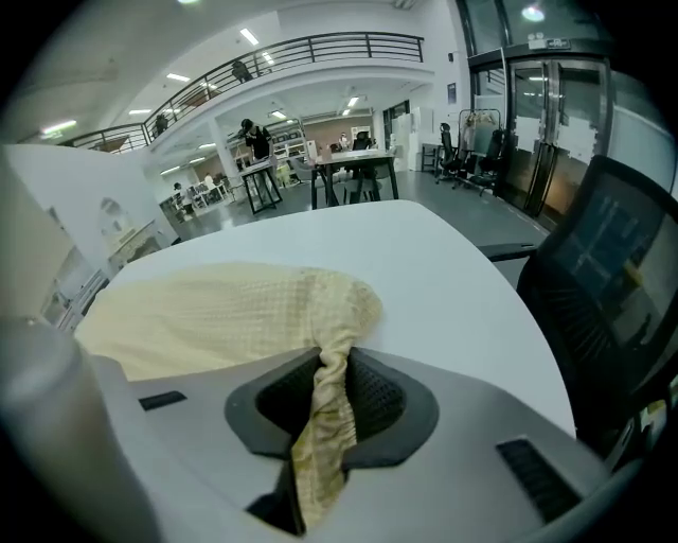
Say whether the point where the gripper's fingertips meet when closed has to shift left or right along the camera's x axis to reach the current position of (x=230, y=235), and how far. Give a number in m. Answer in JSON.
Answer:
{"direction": "left", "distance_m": 0.222}

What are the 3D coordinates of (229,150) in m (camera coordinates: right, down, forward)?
(-2.801, -3.094, 3.158)

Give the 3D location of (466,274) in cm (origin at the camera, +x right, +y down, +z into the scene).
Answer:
(14.1, 0.6, 14.6)

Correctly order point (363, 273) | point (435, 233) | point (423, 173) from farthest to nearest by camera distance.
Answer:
point (423, 173)
point (435, 233)
point (363, 273)

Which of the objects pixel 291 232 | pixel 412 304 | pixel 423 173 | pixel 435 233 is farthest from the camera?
pixel 423 173

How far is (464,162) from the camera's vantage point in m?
2.315

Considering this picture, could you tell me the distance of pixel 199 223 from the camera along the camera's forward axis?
3420mm

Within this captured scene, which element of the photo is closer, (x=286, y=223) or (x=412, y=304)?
(x=412, y=304)

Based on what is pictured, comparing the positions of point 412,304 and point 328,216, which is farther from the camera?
point 328,216

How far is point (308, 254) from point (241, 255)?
0.386 feet

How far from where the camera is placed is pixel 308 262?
0.193m

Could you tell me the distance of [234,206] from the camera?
3.758 m

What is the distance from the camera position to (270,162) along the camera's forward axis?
244.1cm

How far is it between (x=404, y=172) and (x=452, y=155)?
1.638 metres

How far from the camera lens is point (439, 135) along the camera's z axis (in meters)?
2.783

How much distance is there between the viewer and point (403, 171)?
150.95 inches

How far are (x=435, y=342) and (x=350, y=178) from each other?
201.7cm

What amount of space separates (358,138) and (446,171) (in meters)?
2.073

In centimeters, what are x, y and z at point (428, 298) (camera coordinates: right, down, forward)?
(8.4, 2.8, 13.4)

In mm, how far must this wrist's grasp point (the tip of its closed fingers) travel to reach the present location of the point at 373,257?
116

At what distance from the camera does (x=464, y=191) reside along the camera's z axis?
7.841 ft

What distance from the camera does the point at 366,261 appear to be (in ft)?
0.601

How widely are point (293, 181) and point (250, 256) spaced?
5241 mm

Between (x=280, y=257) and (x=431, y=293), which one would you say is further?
(x=280, y=257)

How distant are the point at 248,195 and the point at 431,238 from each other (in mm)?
3126

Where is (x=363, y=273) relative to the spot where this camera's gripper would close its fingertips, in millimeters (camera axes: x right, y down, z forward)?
(36, -48, 62)
